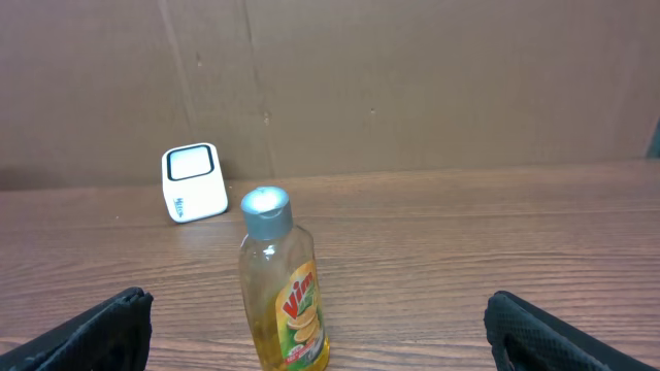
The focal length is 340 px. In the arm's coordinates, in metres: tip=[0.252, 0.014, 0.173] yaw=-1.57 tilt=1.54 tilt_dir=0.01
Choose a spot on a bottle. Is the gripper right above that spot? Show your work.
Bottle: pixel (275, 259)
Where the gripper would land: below the image
Gap right in the image ≈ -0.041 m
Gap up in the image ≈ 0.107 m
Image right, in the arm's axes = (cos(yaw), sin(yaw)) = (cos(-1.57), sin(-1.57)) = (0.001, -1.000)
Image up, in the arm's axes = (-sin(yaw), cos(yaw)) = (1.000, 0.001)
Move = gap right × image right + gap up × image up = -0.041 × (0.001, -1.000) + 0.107 × (1.000, 0.001) = (0.107, 0.041) m
New position = tip + move = (0.252, 0.014) + (0.107, 0.041) = (0.359, 0.055) m
Distance to move = √(0.107² + 0.041²) = 0.115 m
Lined up (within 0.02 m)? 0.115 ≥ 0.02, so no
